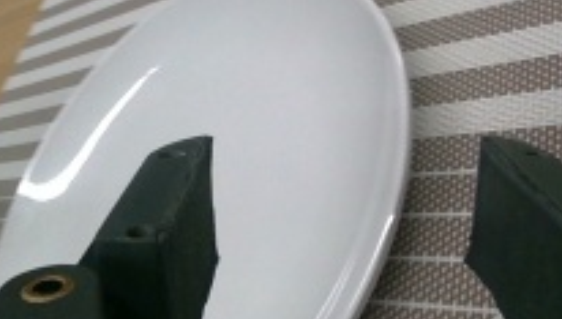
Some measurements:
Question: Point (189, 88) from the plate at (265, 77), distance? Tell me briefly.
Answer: Best guess: 1.7 inches.

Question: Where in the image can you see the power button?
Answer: I can't spot any power button.

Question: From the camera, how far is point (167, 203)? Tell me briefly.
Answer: Close to 3.3 inches.

